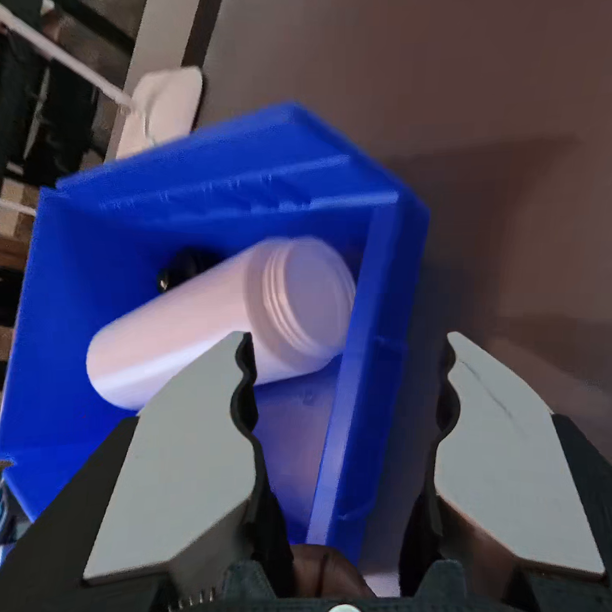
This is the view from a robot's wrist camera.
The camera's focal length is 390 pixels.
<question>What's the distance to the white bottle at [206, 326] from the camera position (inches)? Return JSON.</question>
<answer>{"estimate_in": 8.1}</answer>
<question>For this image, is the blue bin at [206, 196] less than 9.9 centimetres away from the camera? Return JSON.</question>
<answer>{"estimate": false}</answer>
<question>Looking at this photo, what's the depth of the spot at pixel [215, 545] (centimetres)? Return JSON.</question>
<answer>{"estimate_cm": 6.2}</answer>
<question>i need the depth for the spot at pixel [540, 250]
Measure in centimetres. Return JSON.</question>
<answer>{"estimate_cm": 16.6}</answer>
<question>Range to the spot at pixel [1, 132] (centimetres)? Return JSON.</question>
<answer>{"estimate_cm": 147.6}</answer>
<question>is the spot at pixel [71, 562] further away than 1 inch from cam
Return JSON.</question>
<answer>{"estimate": true}</answer>
